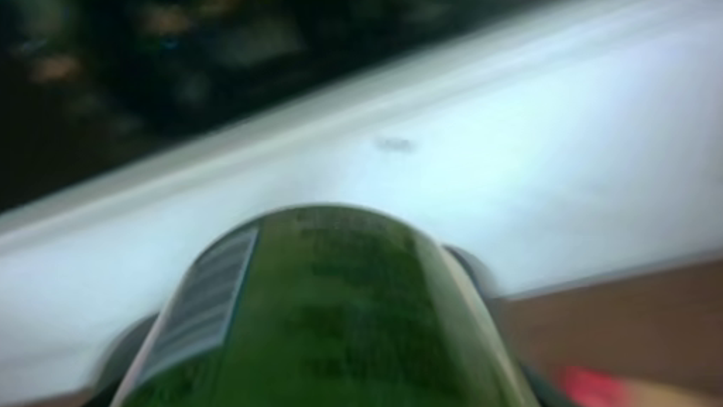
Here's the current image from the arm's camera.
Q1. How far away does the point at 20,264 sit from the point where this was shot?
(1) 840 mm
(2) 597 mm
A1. 2

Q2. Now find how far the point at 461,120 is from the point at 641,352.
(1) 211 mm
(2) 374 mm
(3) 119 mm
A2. 2

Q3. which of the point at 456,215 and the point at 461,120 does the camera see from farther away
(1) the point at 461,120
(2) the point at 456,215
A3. 2

